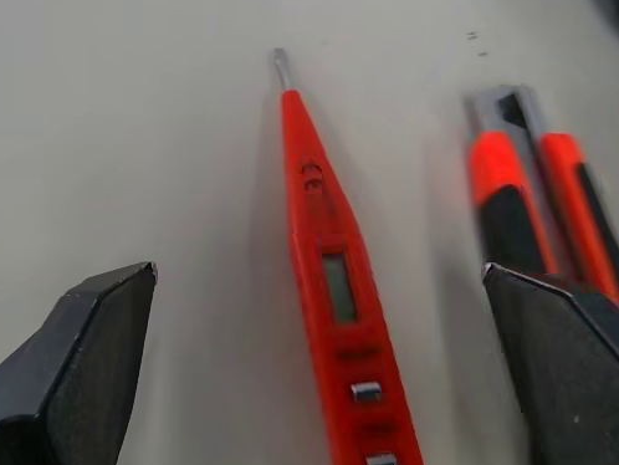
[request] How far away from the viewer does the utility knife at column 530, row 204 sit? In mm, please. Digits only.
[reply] 119
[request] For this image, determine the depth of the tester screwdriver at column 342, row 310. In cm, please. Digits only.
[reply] 10
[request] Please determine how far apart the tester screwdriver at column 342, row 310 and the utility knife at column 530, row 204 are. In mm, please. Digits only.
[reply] 53
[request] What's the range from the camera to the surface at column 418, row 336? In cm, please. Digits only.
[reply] 11
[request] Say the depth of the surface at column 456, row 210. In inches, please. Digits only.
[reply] 5
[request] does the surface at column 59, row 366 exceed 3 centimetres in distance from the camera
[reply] Yes.
